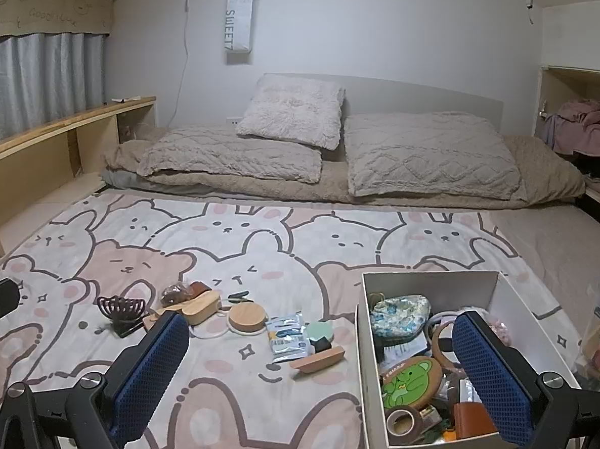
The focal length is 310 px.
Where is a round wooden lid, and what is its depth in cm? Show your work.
Position in the image: (247, 317)
Endpoints: (228, 317), (266, 317)
Size in the image = 266 - 228 = 38 px
True size: about 6.7 cm
Depth = focal length * true size / size in the image = 310 * 6.7 / 38 = 54.7 cm
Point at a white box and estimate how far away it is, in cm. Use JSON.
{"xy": [455, 290], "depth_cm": 51.3}
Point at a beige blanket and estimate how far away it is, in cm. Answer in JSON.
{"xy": [551, 178], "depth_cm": 99.9}
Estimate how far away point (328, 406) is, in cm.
38.3
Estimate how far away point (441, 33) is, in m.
1.16
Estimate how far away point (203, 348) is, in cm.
46.6
